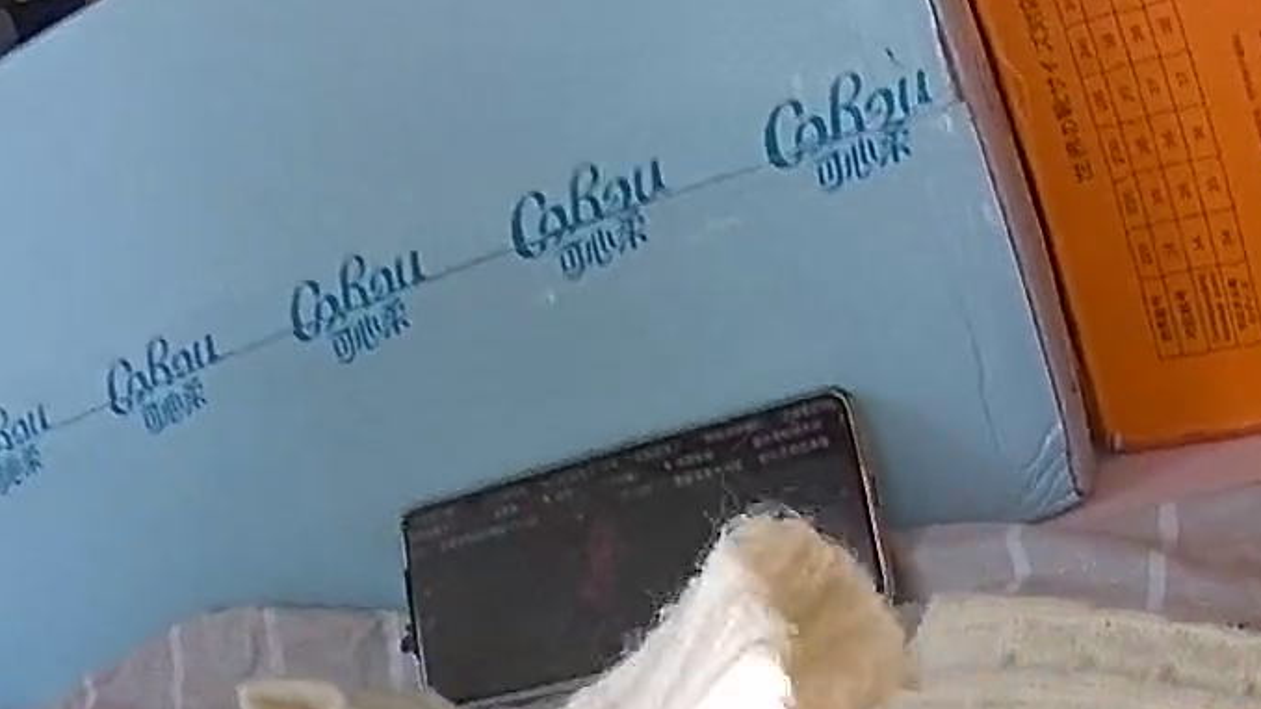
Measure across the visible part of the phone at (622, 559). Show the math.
Actual size ≈ 16.0 cm
Edges: (412, 621), (870, 487)
Apparent size = √((870 − 412)² + (621 − 487)²) = 477 px
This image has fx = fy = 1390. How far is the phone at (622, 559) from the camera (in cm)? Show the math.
Depth = focal length × actual size / apparent size = 1390 × 16.0 / 477 = 46.6 cm
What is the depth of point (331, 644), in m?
0.491
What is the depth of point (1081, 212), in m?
0.441
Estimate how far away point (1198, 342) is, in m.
0.437
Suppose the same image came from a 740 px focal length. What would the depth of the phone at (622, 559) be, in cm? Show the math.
Depth = focal length × actual size / apparent size = 740 × 16.0 / 477 = 24.8 cm
